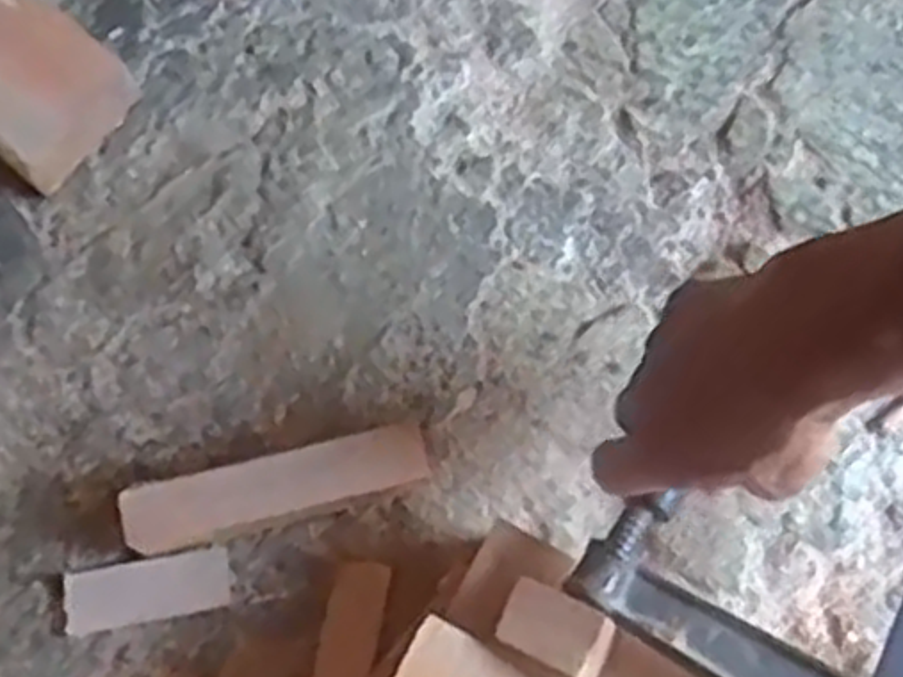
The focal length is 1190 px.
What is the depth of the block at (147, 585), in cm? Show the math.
Opposite edges: (62, 608), (231, 575)
Actual span ~ 8.4 cm
Span in pixels = sqrt((231 - 62)**2 + (608 - 575)**2) = 172 px
Depth = focal length * actual span / span in pixels = 1190 * 8.4 / 172 = 58.1 cm
